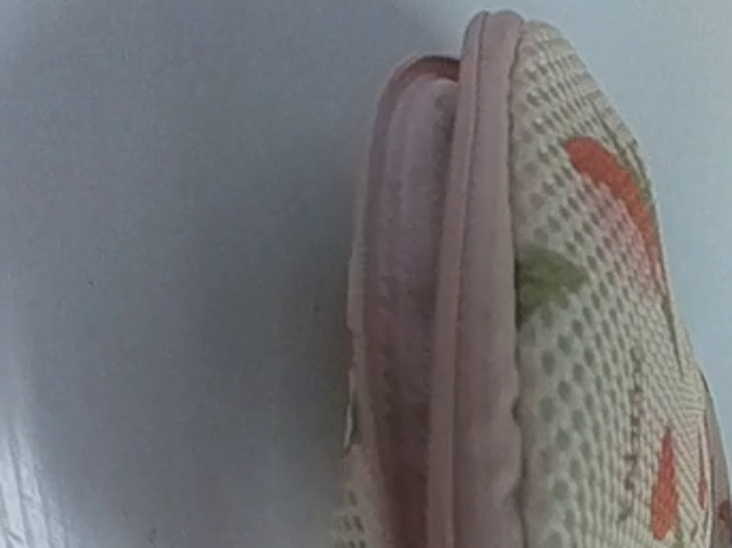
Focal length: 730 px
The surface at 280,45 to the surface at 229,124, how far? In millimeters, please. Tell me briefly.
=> Somewhere around 22 millimeters.
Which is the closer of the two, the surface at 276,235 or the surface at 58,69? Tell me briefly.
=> It looks like the surface at 58,69 is nearer.
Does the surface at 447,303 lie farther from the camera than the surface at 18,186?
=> No
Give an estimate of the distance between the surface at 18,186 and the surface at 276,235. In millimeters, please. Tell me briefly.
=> Looks like 61 millimeters.
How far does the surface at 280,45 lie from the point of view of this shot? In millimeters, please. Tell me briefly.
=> Around 159 millimeters.
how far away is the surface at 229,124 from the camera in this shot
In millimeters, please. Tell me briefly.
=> Close to 154 millimeters.
